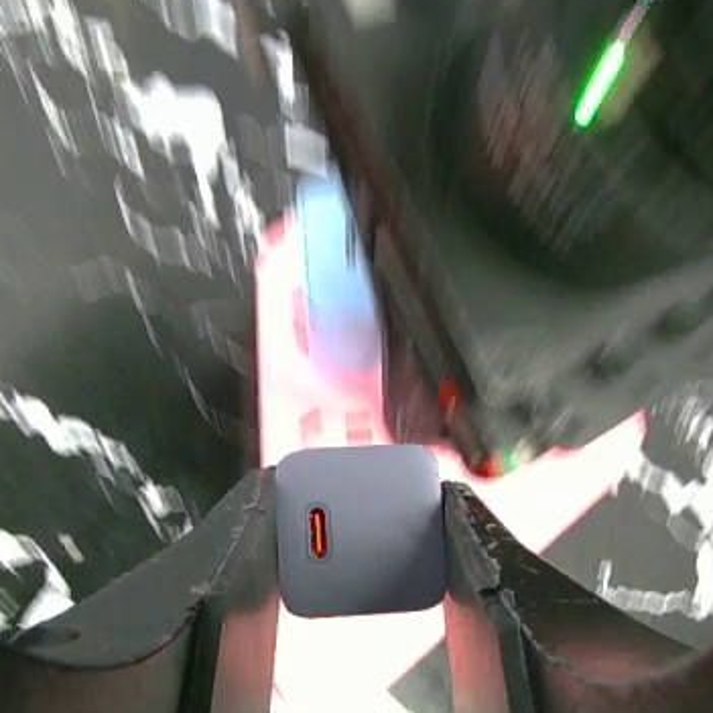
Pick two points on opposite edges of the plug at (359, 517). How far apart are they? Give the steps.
Real span: about 2.8 cm
Opposite edges: (355, 448), (366, 614)
Span in the image = sqrt((366 - 355)^2 + (614 - 448)^2) = 166 px
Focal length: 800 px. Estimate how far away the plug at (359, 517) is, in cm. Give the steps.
Depth = focal length * real span / span in the image = 800 * 2.8 / 166 = 13.5 cm
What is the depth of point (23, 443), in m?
0.24
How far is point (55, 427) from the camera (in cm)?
24.4
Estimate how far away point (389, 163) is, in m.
0.12
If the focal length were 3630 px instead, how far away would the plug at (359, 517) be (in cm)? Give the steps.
Depth = focal length * real span / span in the image = 3630 * 2.8 / 166 = 61.2 cm
